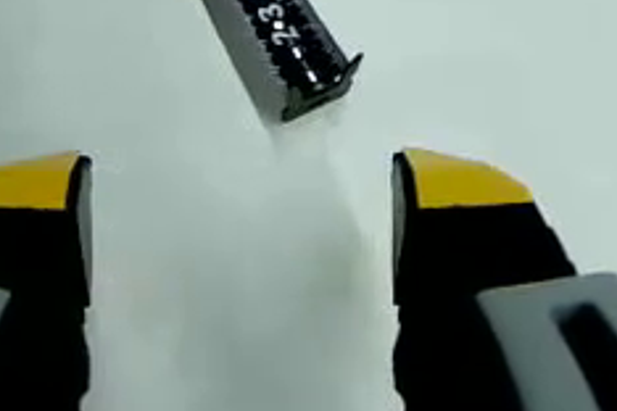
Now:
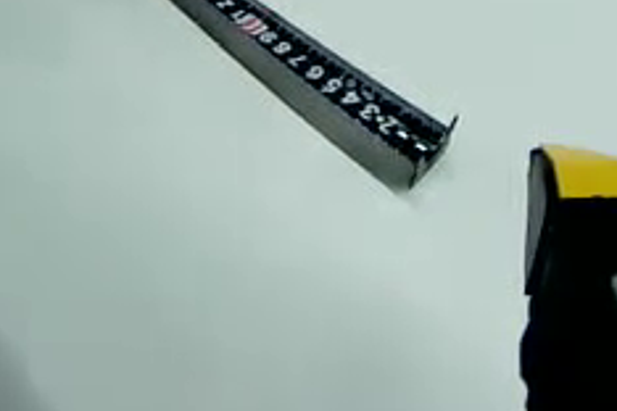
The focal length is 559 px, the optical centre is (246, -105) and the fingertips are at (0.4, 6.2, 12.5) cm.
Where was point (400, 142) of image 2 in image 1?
[289, 62]
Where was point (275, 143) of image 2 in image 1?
[159, 13]
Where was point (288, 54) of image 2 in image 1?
out of view
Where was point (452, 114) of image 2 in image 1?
[355, 50]
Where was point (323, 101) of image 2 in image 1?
out of view
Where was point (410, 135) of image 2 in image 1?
[303, 57]
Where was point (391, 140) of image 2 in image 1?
[277, 56]
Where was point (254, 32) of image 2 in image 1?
out of view
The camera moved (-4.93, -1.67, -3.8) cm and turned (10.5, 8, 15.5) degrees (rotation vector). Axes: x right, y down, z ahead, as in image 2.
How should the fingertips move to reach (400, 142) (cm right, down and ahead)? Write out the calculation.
In image 1: (289, 62)
Lens distortion: too large to triangulate
Estimated depth ≈ 18.4 cm
Right of the camera ≈ 5.6 cm
Down from the camera ≈ 9.0 cm
Offset = (right, down, depth) - fingertips = (5.6, 9.0, 18.4) - (0.4, 6.2, 12.5) = (5.2, 2.8, 5.9) cm
Between the fingers? no
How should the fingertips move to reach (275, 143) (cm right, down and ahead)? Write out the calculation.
In image 1: (159, 13)
Lens distortion: large, but it has little effect on this depth
With the camera's turn undone = (159, 13) rotated by (-10.5, -8, -15.5) degrees = (122, 162)
Parallax in x = 122 - 275 = -153 px
Pixels from centre = 122 - 246 = -124 px
Depth = (focal length * move right - pixels from centre * move ahead) / parallax = (559 * (-4.93) - (-124) * (-3.8)) / (-153) = (-2755.87 - 471.2) / (-153) = -3227.07 / (-153) = 21.1 cm
Right of the camera ≈ 1.2 cm
Down from the camera ≈ 10.1 cm
Offset = (right, down, depth) - fingertips = (1.2, 10.1, 21.1) - (0.4, 6.2, 12.5) = (0.8, 3.9, 8.6) cm
Between the fingers? no
